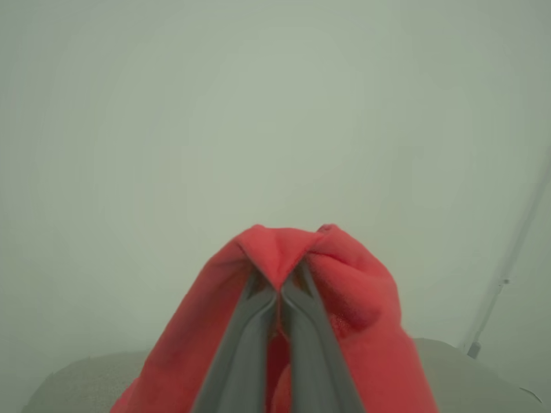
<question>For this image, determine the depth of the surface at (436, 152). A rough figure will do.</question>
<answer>63 centimeters or so.</answer>
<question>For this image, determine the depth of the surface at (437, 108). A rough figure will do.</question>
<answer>59 centimeters or so.</answer>
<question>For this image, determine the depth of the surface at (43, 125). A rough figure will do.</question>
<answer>38 centimeters or so.</answer>
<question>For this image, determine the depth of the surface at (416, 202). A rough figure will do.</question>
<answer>65 centimeters or so.</answer>
